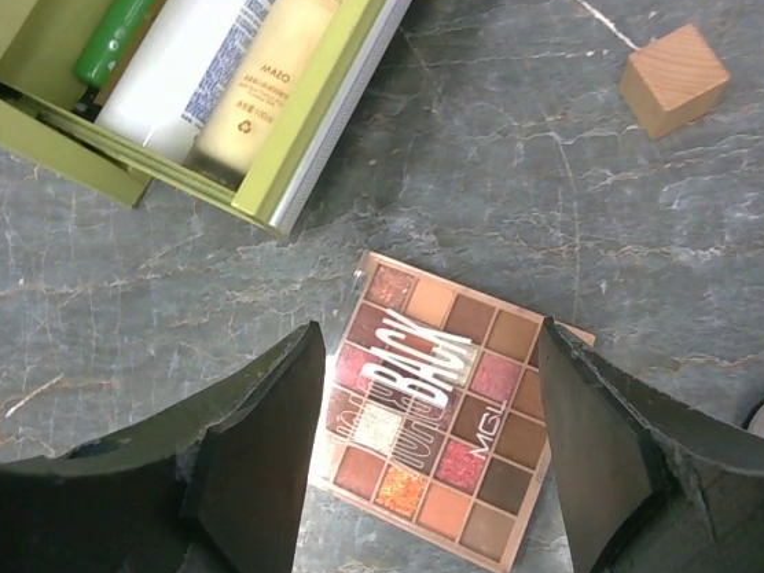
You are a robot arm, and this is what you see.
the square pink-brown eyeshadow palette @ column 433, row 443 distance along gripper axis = 2 centimeters
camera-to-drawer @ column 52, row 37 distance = 26 centimeters
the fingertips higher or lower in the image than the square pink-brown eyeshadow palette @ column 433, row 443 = higher
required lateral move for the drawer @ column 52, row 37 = left
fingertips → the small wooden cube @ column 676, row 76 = 16 centimeters
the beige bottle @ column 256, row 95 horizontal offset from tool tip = 7 centimeters to the left
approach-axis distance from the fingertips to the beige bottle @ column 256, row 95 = 12 centimeters
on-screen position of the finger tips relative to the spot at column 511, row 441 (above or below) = above
